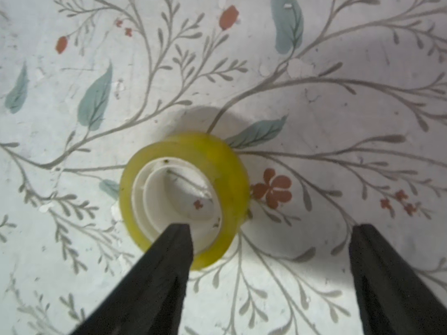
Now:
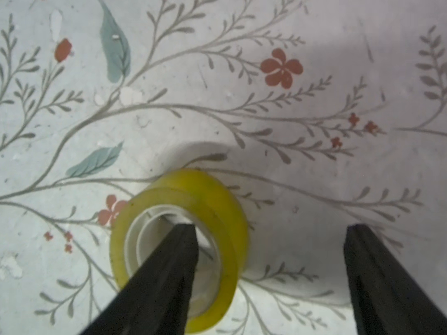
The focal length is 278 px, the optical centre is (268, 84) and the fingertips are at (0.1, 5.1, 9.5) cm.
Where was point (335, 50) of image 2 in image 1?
out of view
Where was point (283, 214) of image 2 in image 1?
out of view
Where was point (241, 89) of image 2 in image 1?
[429, 68]
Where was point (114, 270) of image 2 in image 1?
[265, 245]
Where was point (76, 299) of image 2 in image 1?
[223, 270]
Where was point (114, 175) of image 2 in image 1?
[275, 149]
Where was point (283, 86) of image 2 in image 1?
out of view
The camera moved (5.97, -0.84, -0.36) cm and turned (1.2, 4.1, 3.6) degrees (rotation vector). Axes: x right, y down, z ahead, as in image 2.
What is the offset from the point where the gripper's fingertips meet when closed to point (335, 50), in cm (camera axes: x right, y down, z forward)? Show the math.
Match in image 1: out of view, so can't triangulate
Estimated depth ≈ 10.0 cm
Right of the camera = (x - centre x) × depth / focal length = (335 - 268) × 10.0 / 278 = 2.4 cm
Down from the camera = (y - centre y) × depth / focal length = (50 - 84) × 10.0 / 278 = -1.2 cm
From the fingertips = (right, down, depth) - fingertips = (2.4, -1.2, 10.0) - (0.1, 5.1, 9.5) = (2.3, -6.3, 0.5) cm
Between the fingers? no
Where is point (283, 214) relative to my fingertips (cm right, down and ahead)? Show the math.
Match in image 1: out of view, so can't triangulate
Estimated depth ≈ 10.5 cm
Right of the camera ≈ 0.6 cm
Down from the camera ≈ 4.6 cm
From the fingertips = (right, down, depth) - fingertips = (0.6, 4.6, 10.5) - (0.1, 5.1, 9.5) = (0.5, -0.5, 1.0) cm
Between the fingers? maybe
